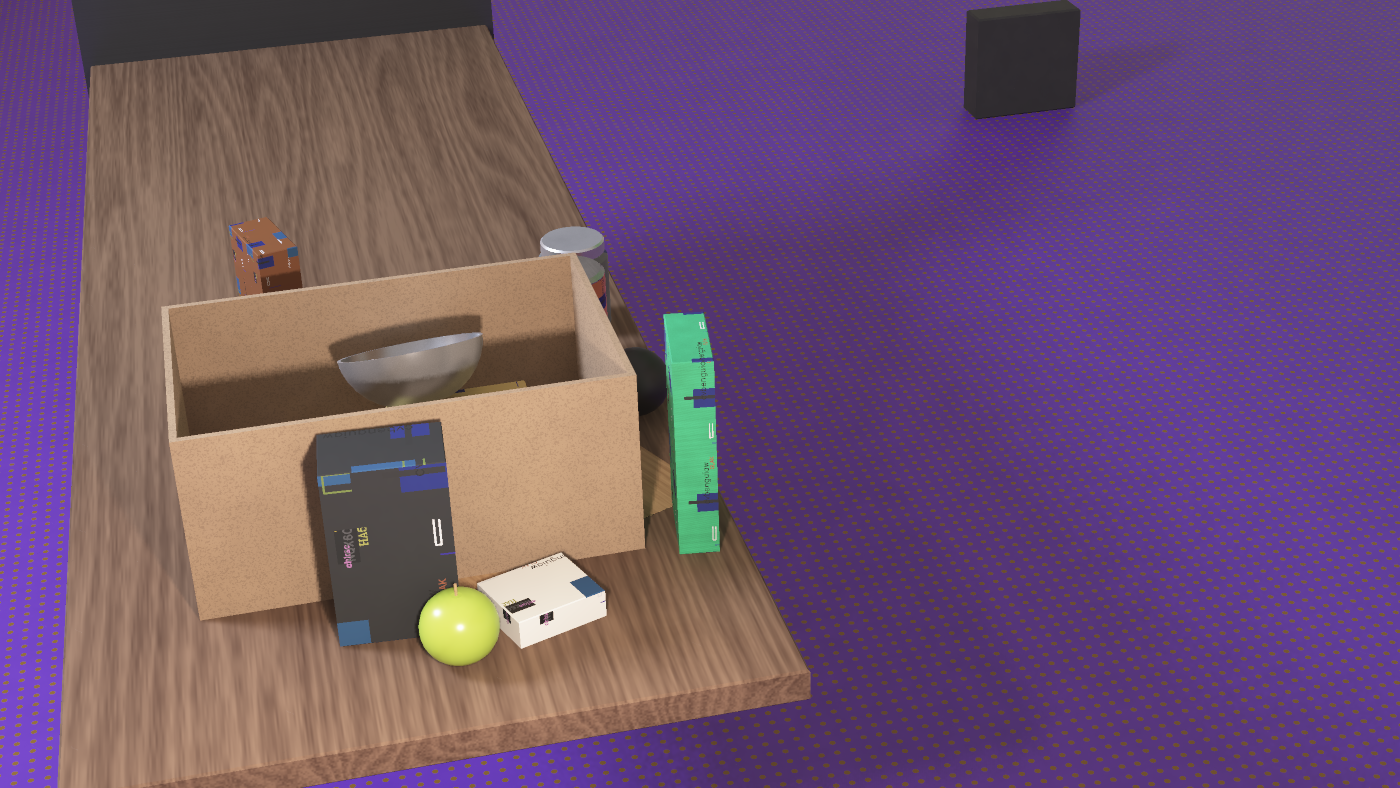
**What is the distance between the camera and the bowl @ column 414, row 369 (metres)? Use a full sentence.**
The bowl @ column 414, row 369 sits 1.79 m from the camera.

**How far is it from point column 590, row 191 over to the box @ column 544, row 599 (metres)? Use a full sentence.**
Measured point to point, point column 590, row 191 and the box @ column 544, row 599 are 2.77 m apart.

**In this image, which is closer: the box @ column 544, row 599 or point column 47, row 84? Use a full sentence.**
When the box @ column 544, row 599 and point column 47, row 84 are compared by distance to the camera, the closer is the box @ column 544, row 599.

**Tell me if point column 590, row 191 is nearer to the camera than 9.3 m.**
Yes

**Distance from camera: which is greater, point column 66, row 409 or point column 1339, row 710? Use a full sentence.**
Out of point column 66, row 409 and point column 1339, row 710, the one further from the camera is point column 66, row 409.

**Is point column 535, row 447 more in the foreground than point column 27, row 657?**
Yes

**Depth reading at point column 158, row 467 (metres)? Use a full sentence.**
The distance from the camera to point column 158, row 467 is 1.95 m.

